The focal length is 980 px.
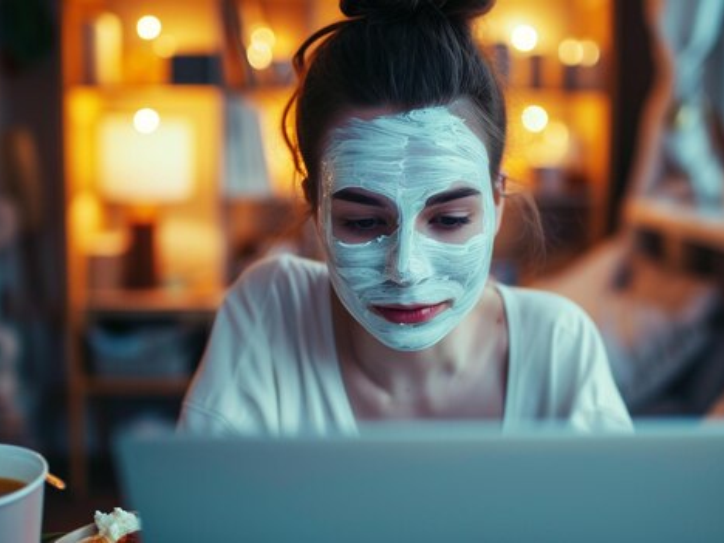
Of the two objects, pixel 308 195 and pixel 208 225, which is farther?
pixel 208 225

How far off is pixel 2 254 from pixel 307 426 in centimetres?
276

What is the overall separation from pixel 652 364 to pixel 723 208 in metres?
0.66

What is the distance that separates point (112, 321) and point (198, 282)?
13.4 inches

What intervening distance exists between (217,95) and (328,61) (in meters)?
2.39

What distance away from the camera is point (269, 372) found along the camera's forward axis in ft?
4.02

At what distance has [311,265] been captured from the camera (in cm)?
134

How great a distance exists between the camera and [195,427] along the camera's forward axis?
1153mm

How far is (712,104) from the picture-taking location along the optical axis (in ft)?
9.63

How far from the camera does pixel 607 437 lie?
0.66 metres

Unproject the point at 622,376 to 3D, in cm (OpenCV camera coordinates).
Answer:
(71, 29, 264)

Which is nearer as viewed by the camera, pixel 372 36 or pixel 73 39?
pixel 372 36

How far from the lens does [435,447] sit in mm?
665

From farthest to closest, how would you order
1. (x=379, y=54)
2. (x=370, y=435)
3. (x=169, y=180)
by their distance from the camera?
(x=169, y=180), (x=379, y=54), (x=370, y=435)

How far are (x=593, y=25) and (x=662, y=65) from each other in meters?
0.70

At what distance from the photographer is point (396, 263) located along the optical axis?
3.58 ft

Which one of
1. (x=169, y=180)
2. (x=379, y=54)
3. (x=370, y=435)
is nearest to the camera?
(x=370, y=435)

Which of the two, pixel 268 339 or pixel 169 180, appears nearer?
pixel 268 339

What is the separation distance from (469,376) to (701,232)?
1672mm

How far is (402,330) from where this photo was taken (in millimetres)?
1126

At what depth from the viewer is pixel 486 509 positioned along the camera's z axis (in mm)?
682

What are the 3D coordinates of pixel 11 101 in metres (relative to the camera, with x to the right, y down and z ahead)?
(-1.30, -0.63, 3.69)

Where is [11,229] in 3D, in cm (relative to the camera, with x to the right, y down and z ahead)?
(-120, -14, 341)
